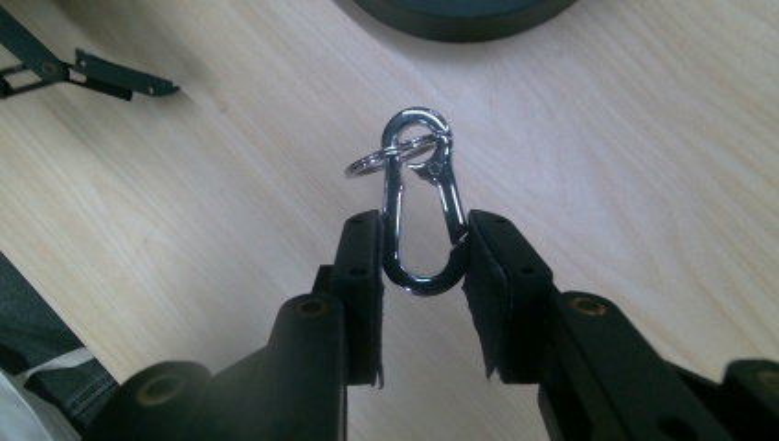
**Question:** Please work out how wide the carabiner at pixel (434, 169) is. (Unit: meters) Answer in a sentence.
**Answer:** The estimated width of the carabiner at pixel (434, 169) is 0.021m.

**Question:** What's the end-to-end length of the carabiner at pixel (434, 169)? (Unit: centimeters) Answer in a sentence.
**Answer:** Taking its longest dimension, the carabiner at pixel (434, 169) measures about 5.5cm.

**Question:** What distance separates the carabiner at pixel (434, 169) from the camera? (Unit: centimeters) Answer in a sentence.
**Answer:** Relative to the camera, the carabiner at pixel (434, 169) sits at a depth of 12.2cm.

